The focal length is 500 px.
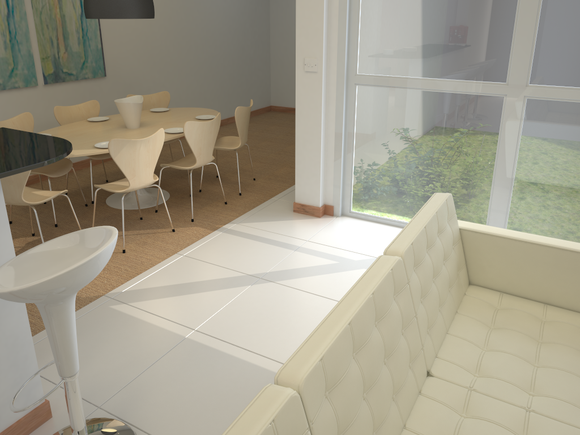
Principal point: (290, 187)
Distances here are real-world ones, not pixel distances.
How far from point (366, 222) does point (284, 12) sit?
552 cm

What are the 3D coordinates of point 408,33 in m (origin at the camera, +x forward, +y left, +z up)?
(3.84, -0.91, 1.19)

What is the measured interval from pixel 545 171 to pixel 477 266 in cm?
154

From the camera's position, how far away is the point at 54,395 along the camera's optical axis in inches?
96.2

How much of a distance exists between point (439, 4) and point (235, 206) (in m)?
2.50

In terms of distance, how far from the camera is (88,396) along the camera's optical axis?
2.43 meters

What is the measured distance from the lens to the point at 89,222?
445cm

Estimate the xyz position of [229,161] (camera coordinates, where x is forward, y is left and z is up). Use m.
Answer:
(6.28, 0.76, 0.34)

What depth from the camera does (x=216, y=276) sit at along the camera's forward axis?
3.54 meters

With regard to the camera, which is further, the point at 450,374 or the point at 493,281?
the point at 493,281

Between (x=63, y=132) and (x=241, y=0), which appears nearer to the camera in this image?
(x=63, y=132)

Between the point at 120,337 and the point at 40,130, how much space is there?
3.42 metres

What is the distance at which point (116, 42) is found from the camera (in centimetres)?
610

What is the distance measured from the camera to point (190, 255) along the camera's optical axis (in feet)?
12.6

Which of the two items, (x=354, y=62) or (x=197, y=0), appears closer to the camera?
(x=354, y=62)

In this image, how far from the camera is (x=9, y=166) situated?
189cm

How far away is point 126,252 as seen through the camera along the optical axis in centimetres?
390

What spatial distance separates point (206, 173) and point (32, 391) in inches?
148

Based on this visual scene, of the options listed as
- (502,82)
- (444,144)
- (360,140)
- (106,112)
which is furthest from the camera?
(106,112)

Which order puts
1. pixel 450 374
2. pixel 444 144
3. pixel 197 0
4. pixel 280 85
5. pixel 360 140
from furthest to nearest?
pixel 280 85 > pixel 197 0 > pixel 360 140 > pixel 444 144 > pixel 450 374

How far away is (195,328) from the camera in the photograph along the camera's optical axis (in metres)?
2.96

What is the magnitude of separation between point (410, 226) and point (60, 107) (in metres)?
4.06

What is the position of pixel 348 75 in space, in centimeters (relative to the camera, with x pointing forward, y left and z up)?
(417, -49, 93)
